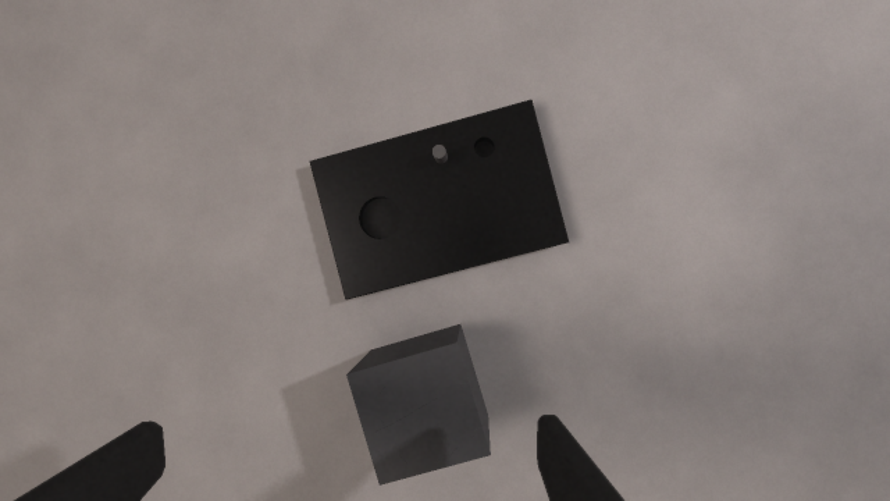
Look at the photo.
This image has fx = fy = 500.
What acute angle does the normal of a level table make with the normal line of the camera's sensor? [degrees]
4
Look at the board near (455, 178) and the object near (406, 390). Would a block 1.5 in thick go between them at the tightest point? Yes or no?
No.
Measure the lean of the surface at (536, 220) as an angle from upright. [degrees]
90
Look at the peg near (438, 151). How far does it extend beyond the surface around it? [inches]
0.5
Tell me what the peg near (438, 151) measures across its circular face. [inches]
0.2
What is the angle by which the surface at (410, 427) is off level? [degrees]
0
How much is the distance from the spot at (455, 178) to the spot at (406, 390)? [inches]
3.6
